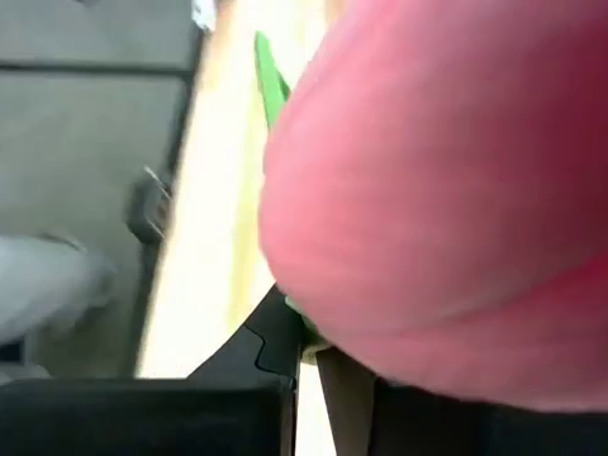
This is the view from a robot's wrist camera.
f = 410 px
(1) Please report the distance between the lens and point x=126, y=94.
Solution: 159.3 cm
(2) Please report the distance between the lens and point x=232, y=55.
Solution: 53.5 cm
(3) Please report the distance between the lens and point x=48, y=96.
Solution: 158.5 cm
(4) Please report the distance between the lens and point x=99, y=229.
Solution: 133.6 cm
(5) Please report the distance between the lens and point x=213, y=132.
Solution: 47.8 cm
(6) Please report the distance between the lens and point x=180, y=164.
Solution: 45.8 cm
